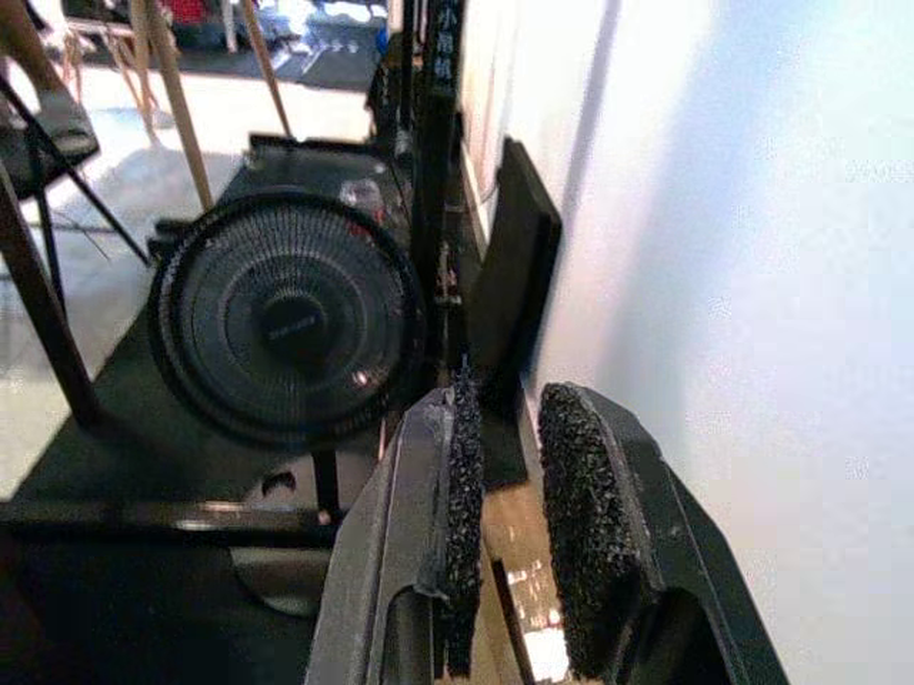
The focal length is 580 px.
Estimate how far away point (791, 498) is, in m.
0.427
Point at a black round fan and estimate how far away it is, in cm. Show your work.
Pixel: (287, 328)
Edge pixels: (187, 236), (389, 404)
Size in the image = sqrt((389 - 187)**2 + (404 - 236)**2) = 263 px
Real size ~ 32.2 cm
Depth = focal length * real size / size in the image = 580 * 32.2 / 263 = 71.0 cm
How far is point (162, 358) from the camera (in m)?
0.692
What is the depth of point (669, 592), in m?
0.067
